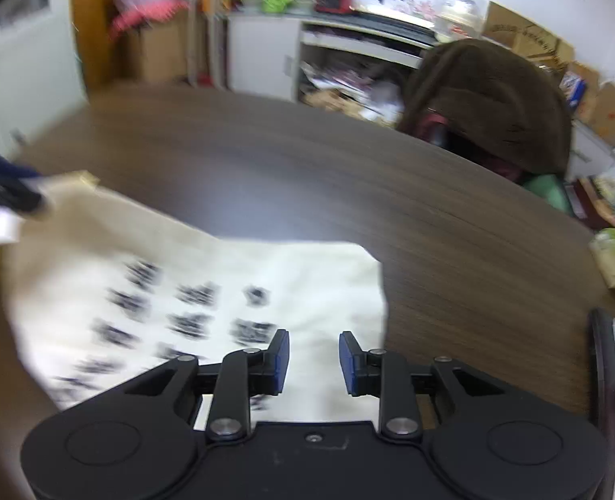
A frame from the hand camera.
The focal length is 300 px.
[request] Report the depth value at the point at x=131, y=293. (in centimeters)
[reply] 20.5
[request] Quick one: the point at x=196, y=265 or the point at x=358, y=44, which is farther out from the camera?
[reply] point at x=358, y=44
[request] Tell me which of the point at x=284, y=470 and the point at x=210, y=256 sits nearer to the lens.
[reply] point at x=284, y=470
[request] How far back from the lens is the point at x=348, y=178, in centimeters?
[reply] 32.8
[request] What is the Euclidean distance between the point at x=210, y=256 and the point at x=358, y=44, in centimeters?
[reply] 142.5
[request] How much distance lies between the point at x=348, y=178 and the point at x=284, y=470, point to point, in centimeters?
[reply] 31.3
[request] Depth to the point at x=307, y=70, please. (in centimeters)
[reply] 139.5
